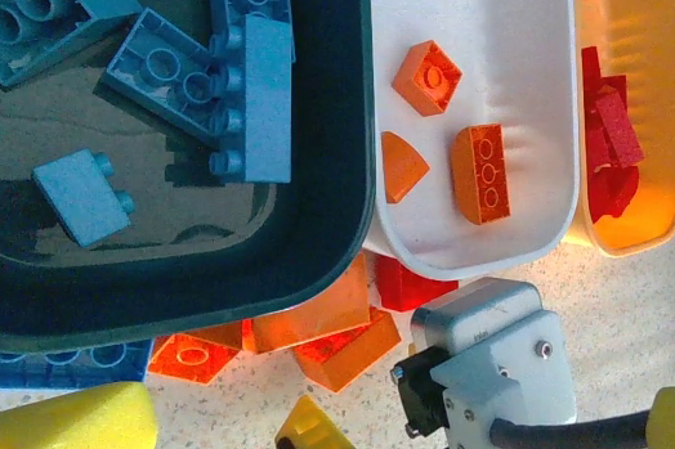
Query: Suppose the arm on whichever side of the frame is closer handles the yellow-orange tub at (664, 48). Is that the left-side arm?
Result: No
Query: Splitting the image down the middle and listing items per half, on which half's list, right or left, does the white tub at (548, 73) appear?
Result: Right
Query: Would lifting the white tub at (548, 73) straight up in the picture leave it on the right side of the image?
Result: Yes
